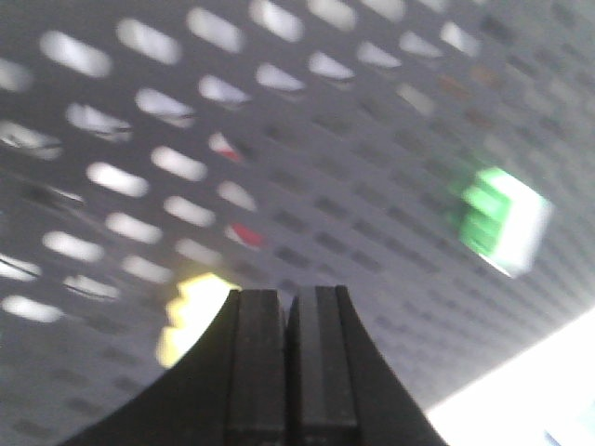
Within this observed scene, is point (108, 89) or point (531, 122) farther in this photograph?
point (531, 122)

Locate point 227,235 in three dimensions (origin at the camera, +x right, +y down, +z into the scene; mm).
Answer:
(-21, 11, 161)

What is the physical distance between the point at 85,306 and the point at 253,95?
8.7 centimetres

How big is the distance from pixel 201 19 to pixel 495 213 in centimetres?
14.0

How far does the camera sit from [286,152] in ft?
0.501

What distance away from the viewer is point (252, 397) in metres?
0.073

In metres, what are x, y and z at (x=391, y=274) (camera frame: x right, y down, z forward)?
(0.048, 0.032, 0.206)

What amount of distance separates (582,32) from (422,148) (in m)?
0.075

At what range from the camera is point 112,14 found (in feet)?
0.383

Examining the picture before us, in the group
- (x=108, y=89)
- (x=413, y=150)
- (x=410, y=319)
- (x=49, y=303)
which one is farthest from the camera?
(x=410, y=319)

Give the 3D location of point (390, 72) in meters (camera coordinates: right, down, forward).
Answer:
(0.035, -0.044, 0.153)

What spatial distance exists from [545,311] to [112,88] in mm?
280

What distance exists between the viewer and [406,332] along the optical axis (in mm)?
232

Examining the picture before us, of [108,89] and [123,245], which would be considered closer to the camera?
[108,89]

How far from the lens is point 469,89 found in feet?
0.559

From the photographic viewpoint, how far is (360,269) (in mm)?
196

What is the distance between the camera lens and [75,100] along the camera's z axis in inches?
4.82

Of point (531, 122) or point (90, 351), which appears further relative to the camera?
point (531, 122)

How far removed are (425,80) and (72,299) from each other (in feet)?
0.456

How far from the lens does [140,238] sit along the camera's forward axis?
0.148 meters

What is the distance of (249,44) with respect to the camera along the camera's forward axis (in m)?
0.131

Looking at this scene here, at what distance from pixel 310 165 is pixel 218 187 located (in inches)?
1.28

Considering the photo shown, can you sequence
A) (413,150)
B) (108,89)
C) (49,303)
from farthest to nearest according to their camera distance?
(413,150), (49,303), (108,89)
